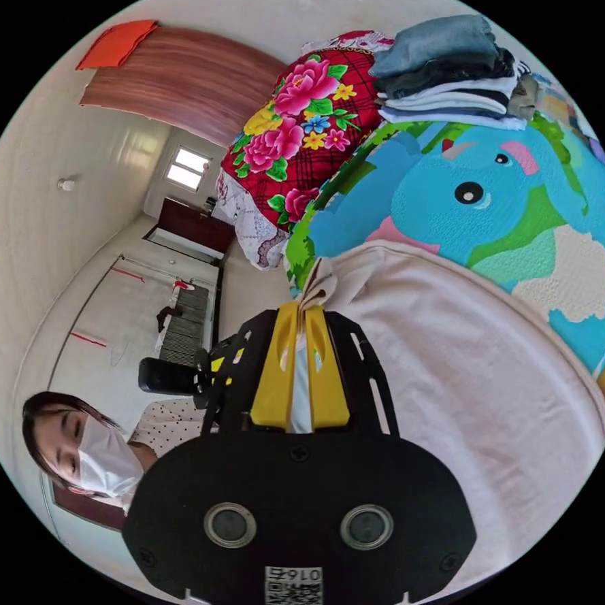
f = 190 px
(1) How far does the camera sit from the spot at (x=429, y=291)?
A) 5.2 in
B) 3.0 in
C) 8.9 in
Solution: C
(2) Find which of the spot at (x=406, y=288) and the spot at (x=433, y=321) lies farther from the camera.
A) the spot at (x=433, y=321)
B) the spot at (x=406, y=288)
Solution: B
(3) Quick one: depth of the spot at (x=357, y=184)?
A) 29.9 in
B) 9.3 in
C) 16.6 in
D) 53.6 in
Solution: C
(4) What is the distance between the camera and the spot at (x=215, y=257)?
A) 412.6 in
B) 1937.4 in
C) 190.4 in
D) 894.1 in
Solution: C
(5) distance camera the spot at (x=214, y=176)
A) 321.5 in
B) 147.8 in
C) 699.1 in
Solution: B
